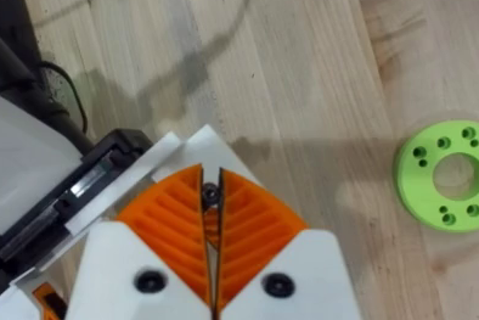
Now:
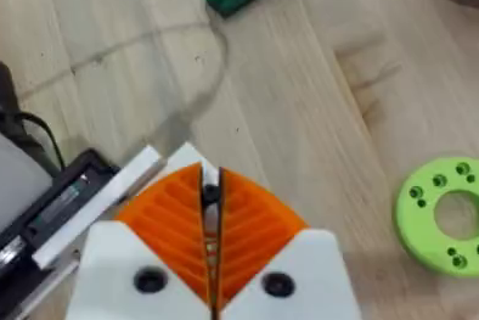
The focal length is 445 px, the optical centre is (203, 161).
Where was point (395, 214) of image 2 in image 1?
[396, 170]
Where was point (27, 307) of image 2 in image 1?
[58, 252]
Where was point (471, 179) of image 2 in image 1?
[474, 143]
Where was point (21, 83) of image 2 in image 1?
[36, 10]
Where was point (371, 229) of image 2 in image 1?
[371, 181]
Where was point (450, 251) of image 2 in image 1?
[442, 209]
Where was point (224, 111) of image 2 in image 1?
[241, 55]
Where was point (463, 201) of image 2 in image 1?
[463, 161]
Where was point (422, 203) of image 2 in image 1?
[423, 163]
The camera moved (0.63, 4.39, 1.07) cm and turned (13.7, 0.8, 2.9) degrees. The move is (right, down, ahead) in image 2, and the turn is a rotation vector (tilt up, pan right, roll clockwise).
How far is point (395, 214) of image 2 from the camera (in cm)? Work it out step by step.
In image 1: (396, 170)
Lens distortion: small
Without the rotation = (396, 170) rotated by (-13.7, -0.8, -2.9) degrees = (398, 269)
Parallax in y = 269 - 214 = 55 px
Pixels from centre = 269 - 161 = 108 px
Depth = (focal length × move down - pixels from centre × move ahead) / parallax = (445 × 4.39 - 108 × 1.07) / 55 = (1953.55 - 115.56) / 55 = 1837.99 / 55 = 33.4 cm
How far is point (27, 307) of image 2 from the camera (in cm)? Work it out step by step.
In image 1: (58, 252)
Lens distortion: small
Without the rotation = (58, 252) rotated by (-13.7, -0.8, -2.9) degrees = (46, 380)
Parallax in y = 380 - 307 = 73 px
Pixels from centre = 380 - 161 = 219 px
Depth = (focal length × move down - pixels from centre × move ahead) / parallax = (445 × 4.39 - 219 × 1.07) / 73 = (1953.55 - 234.33) / 73 = 1719.22 / 73 = 23.6 cm
